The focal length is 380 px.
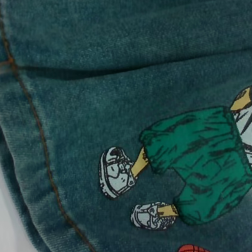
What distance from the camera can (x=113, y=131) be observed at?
0.201 meters

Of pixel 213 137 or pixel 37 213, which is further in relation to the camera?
pixel 213 137

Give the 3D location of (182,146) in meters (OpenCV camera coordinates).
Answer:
(0.031, 0.011, 0.215)

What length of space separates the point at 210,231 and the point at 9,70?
137mm

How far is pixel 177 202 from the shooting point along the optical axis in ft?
0.694

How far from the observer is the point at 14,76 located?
0.590ft

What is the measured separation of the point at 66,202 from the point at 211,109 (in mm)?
97

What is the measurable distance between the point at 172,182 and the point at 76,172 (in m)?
0.053

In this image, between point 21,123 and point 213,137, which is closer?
point 21,123

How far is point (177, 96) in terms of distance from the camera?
20.7cm

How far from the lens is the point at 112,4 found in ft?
0.675

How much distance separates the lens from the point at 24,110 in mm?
174

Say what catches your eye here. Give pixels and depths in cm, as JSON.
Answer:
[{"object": "printed player", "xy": [200, 167], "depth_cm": 21.8}]

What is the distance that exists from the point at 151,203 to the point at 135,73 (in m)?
0.070

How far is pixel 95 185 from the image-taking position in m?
0.198

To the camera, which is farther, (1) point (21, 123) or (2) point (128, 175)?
(2) point (128, 175)

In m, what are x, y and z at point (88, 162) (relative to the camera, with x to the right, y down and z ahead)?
(-0.019, 0.019, 0.197)

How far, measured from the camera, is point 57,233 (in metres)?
0.190
